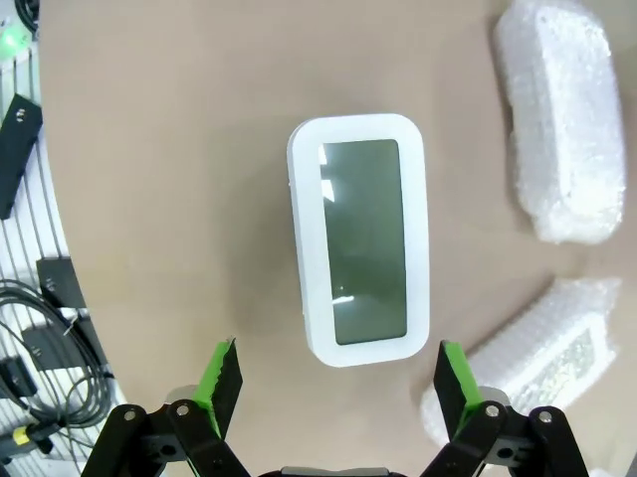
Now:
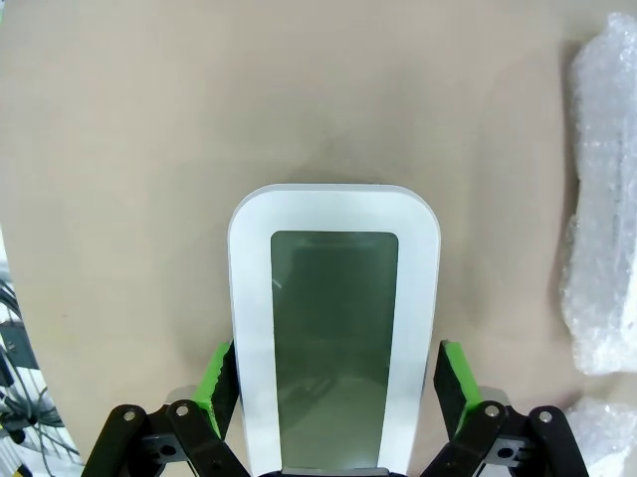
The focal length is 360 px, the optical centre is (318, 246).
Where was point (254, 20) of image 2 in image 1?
[272, 20]
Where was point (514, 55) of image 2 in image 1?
[452, 29]
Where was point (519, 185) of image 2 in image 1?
[468, 115]
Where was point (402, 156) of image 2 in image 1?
[386, 103]
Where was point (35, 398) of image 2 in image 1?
[62, 401]
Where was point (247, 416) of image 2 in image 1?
[309, 290]
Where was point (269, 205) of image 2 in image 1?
[315, 127]
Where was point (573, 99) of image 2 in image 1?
[499, 53]
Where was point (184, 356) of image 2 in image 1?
[239, 277]
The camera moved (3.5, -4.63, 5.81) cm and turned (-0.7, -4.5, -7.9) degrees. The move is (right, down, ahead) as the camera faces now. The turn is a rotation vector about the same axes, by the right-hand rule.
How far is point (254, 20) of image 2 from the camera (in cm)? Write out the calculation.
In image 1: (272, 20)
Lens distortion: too large to triangulate
Estimated depth: about 13.8 cm
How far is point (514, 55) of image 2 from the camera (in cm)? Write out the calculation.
In image 1: (452, 29)
Lens distortion: too large to triangulate
Estimated depth: about 13.6 cm
